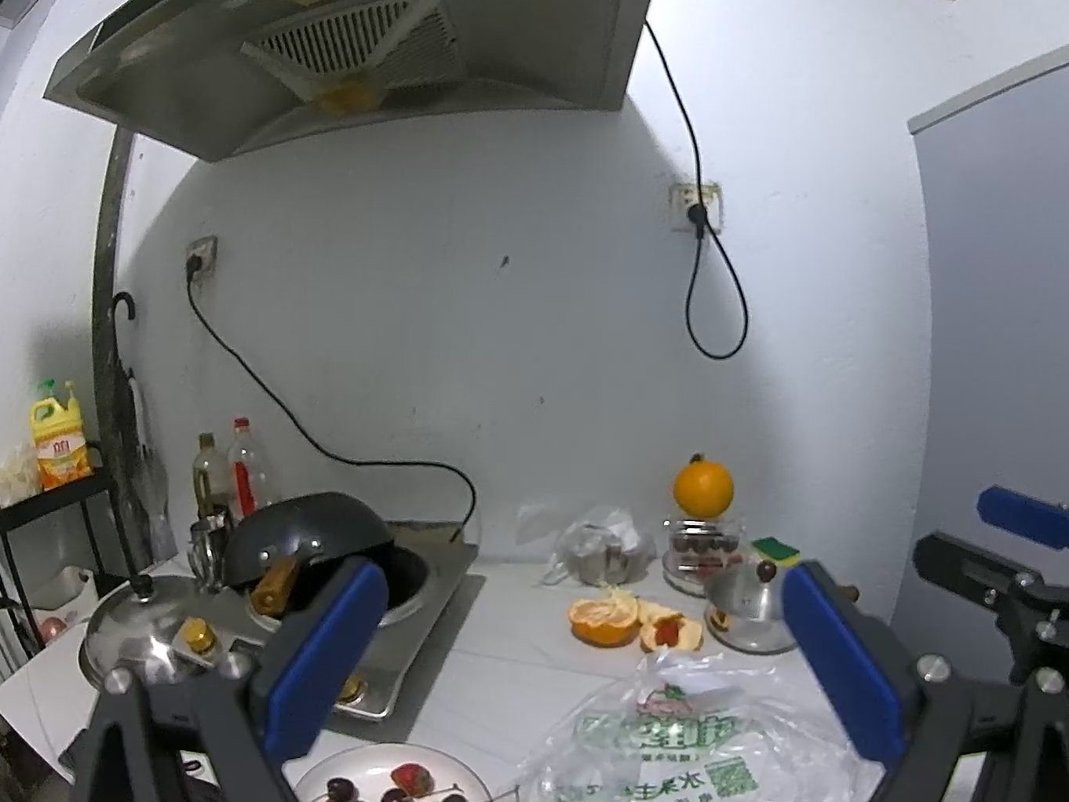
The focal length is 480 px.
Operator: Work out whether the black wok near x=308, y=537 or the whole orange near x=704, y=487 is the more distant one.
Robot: the whole orange
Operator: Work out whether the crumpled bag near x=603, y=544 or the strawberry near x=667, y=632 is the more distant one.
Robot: the crumpled bag
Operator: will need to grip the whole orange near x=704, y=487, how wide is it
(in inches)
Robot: 3.7 inches
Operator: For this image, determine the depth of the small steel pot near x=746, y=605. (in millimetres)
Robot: 584 millimetres
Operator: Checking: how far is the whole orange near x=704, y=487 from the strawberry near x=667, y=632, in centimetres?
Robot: 22.5 centimetres
